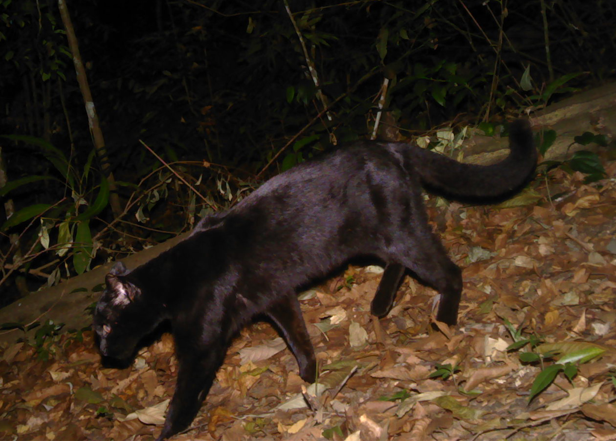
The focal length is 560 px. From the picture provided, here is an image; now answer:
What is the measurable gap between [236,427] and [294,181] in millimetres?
1515

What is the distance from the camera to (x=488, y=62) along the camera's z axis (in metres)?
5.79

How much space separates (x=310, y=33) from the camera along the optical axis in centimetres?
565

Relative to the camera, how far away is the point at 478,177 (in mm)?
3590

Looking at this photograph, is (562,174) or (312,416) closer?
(312,416)

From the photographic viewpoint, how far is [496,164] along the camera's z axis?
3.62 m

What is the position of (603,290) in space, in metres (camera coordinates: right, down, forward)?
(1.67, 0.40, 3.17)

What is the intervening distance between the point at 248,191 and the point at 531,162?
2807mm

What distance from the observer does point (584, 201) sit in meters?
4.01

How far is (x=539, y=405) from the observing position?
2.46m

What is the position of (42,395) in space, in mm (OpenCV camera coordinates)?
(-2002, 1318, 4227)

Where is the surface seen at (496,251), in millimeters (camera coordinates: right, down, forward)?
(1334, 220, 3977)

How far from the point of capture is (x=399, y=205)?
139 inches

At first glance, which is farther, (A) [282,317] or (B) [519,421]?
(A) [282,317]

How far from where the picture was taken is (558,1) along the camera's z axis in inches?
225

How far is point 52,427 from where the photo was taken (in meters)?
3.81

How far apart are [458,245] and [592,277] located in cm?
109

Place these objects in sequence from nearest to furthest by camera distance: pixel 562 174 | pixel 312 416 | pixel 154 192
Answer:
pixel 312 416 → pixel 562 174 → pixel 154 192

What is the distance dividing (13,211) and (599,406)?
243 inches

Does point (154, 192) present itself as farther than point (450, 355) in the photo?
Yes

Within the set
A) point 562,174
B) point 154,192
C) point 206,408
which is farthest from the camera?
point 154,192

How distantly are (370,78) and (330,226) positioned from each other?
139 inches

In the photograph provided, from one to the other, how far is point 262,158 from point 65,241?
7.43 ft
